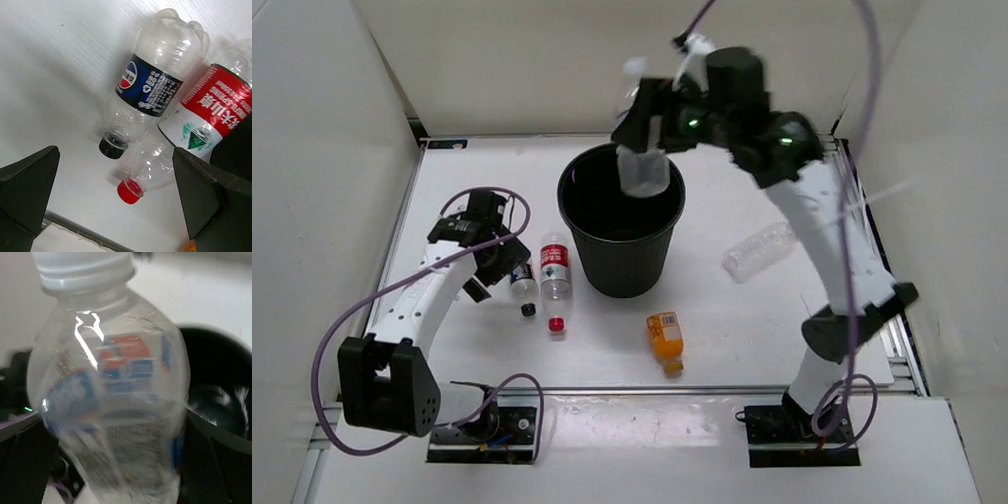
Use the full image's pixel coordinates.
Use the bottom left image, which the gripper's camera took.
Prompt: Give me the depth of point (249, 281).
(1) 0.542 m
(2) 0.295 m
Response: 1

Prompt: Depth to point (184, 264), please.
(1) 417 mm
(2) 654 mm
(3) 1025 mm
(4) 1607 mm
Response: 2

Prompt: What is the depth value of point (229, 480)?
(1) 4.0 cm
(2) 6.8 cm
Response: 2

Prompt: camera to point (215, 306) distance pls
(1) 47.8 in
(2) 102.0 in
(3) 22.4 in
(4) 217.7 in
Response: 3

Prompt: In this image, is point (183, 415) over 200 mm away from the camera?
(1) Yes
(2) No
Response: 2

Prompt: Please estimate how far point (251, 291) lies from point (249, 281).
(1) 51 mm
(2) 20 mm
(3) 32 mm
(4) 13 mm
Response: 3

